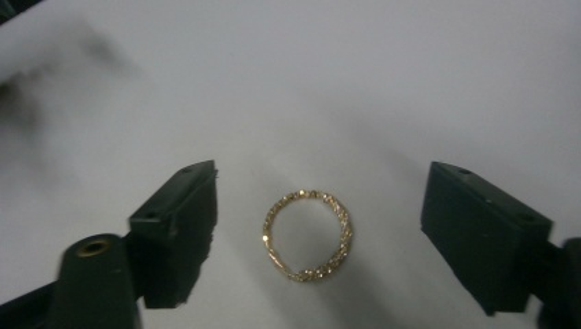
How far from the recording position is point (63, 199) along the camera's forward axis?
191 millimetres

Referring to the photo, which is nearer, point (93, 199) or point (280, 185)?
point (280, 185)

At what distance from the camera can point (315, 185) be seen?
6.17 inches

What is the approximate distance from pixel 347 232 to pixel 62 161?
20.3 cm

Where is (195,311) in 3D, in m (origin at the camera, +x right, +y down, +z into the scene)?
(-0.044, 0.069, 0.139)

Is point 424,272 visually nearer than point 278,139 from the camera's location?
Yes

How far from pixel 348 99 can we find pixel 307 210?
74 millimetres

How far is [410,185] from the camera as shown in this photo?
0.477ft

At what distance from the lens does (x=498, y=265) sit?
0.068 meters

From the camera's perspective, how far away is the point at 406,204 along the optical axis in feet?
0.464

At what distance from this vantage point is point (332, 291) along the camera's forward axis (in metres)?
0.130

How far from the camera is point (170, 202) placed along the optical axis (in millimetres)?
73

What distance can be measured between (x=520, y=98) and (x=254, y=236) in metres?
0.156

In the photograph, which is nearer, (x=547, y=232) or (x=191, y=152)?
(x=547, y=232)

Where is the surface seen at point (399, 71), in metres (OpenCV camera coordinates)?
(0.067, -0.056, 0.181)

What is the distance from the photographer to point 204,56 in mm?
231

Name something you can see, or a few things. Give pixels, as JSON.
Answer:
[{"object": "gold ring", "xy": [307, 235]}]

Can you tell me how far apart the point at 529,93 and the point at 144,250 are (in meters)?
0.190
